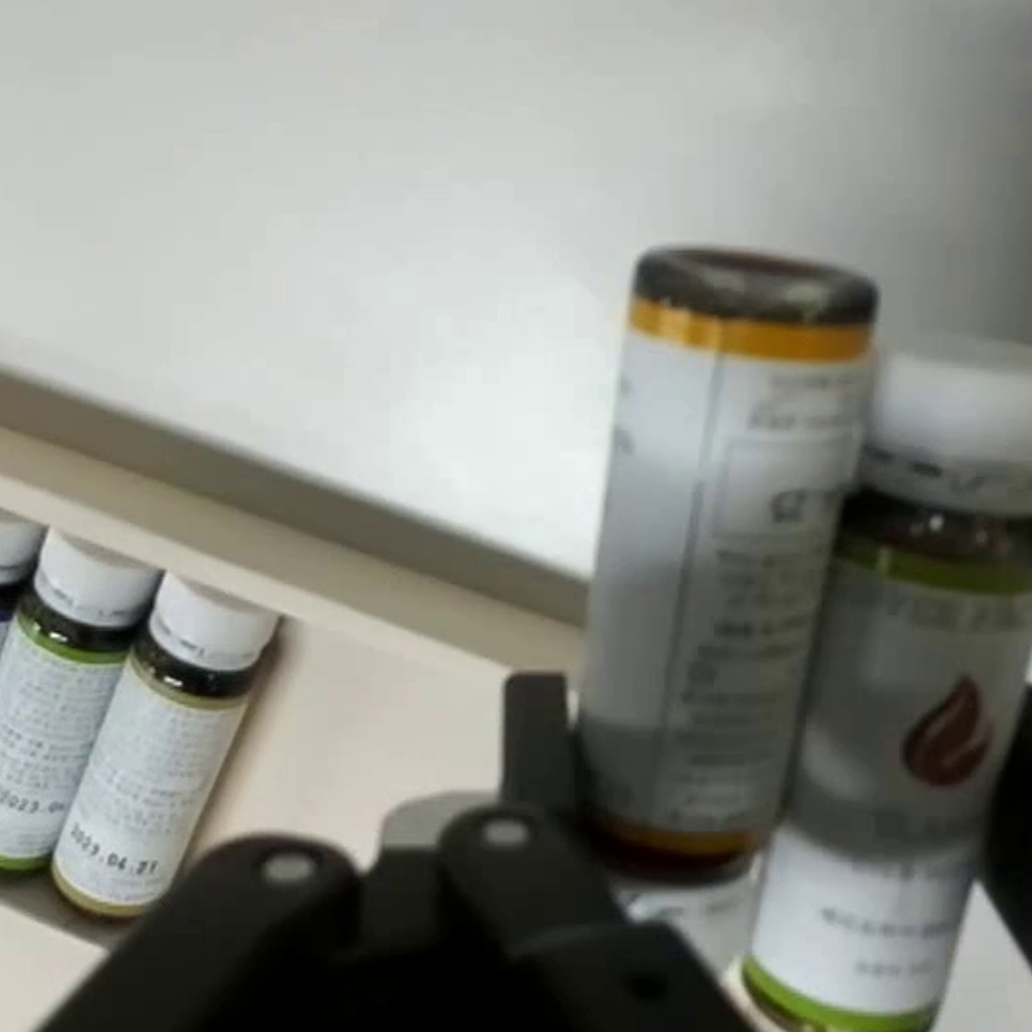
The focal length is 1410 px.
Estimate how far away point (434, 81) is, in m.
0.229
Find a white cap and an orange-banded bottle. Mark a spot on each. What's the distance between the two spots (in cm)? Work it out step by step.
White cap: at (980, 400), depth: about 13.8 cm
Orange-banded bottle: at (749, 326), depth: about 13.0 cm
Gap in the image plane: about 2.4 cm
Depth gap = 13.8 - 13.0 = 0.8 cm
Total distance = sqrt(gap in the image plane^2 + depth gap^2) = sqrt(2.4^2 + 0.8^2) = 2.5 cm
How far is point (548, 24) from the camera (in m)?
0.221
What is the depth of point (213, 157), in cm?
24.5
